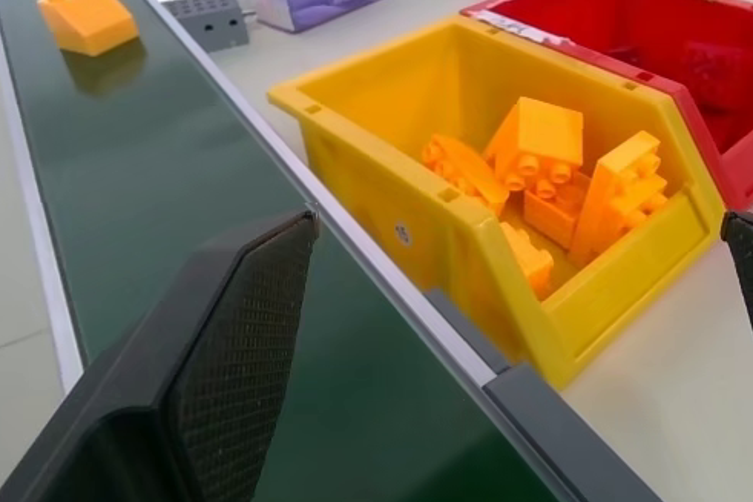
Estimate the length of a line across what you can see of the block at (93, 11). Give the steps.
Real size ≈ 3.7 cm
Edge pixels: (53, 31), (116, 1)
Size in the image = √((116 − 53)² + (31 − 1)²) = 70 px
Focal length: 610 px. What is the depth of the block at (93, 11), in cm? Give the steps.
Distance = focal length × real size ÷ size in the image = 610 × 3.7 ÷ 70 = 32.2 cm
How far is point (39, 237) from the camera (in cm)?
20.4
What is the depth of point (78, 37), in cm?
32.4
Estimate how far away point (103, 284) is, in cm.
18.4
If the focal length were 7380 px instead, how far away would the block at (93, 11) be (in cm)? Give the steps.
Distance = focal length × real size ÷ size in the image = 7380 × 3.7 ÷ 70 = 390.1 cm
